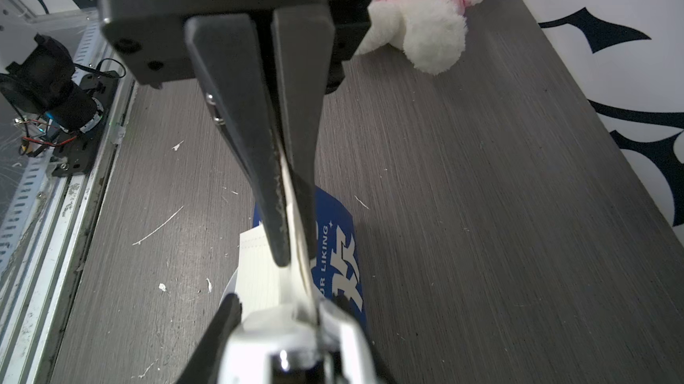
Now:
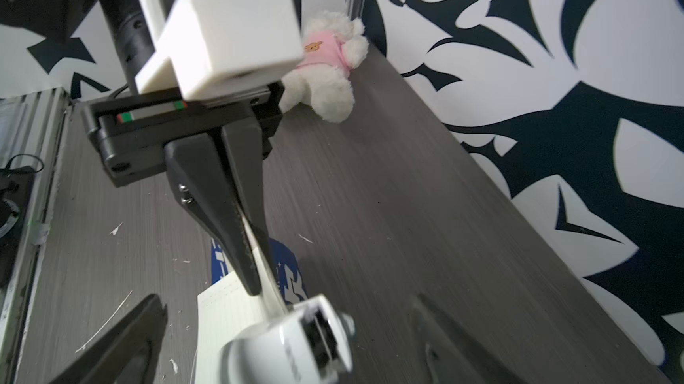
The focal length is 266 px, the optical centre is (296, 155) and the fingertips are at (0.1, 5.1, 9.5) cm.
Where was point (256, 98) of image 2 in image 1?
out of view
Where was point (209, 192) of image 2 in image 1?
[239, 109]
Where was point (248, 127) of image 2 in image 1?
[314, 19]
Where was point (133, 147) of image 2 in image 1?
[140, 13]
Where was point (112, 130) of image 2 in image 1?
out of view
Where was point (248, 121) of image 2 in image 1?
[317, 9]
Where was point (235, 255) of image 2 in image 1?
[262, 207]
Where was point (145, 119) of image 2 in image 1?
out of view
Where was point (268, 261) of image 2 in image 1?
[304, 225]
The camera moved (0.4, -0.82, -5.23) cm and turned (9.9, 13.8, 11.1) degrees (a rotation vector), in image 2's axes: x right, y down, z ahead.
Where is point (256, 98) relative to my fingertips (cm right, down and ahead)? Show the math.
Same point in image 1: out of view, so can't triangulate
Depth ≈ 15.9 cm
Right of the camera ≈ -2.4 cm
Down from the camera ≈ -3.2 cm
From the fingertips = (right, down, depth) - fingertips = (-2.4, -3.2, 15.9) - (0.1, 5.1, 9.5) = (-2.5, -8.3, 6.4) cm
If I closed now, would that point be between the fingertips? no
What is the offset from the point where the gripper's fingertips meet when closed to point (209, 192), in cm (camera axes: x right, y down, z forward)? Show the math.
Same point in image 1: (239, 109)
Lens distortion: small
Without the rotation = (239, 109) rotated by (-9.9, -13.8, -11.1) degrees = (164, 173)
Parallax in x = 164 - 209 = -45 px
Pixels from centre = 164 - 296 = -132 px
Depth = (focal length × move right - pixels from centre × move ahead) / parallax = (266 × 0.4 - (-132) × (-5.23)) / (-45) = (106.4 - 690.36) / (-45) = -583.96 / (-45) = 13.0 cm
Right of the camera = (x - centre x) × depth / focal length = (209 - 296) × 13.0 / 266 = -4.3 cm
Down from the camera = (y - centre y) × depth / focal length = (192 - 155) × 13.0 / 266 = 1.8 cm
From the fingertips = (right, down, depth) - fingertips = (-4.3, 1.8, 13.0) - (0.1, 5.1, 9.5) = (-4.4, -3.3, 3.5) cm
If I closed now, would that point be between the fingertips? no
